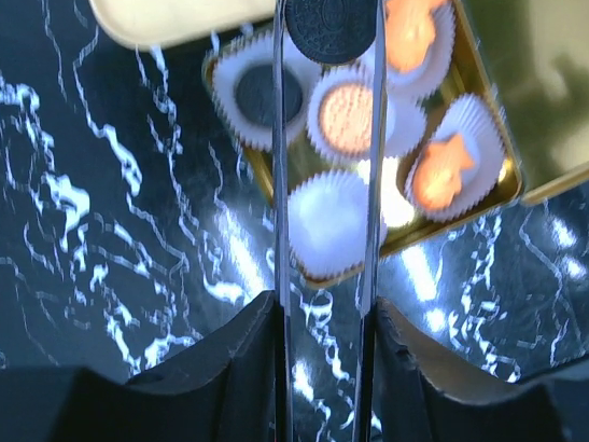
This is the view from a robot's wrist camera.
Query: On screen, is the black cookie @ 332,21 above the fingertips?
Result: Yes
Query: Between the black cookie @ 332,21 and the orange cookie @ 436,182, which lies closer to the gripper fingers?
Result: The black cookie
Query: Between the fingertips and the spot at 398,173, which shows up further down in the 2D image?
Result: The fingertips
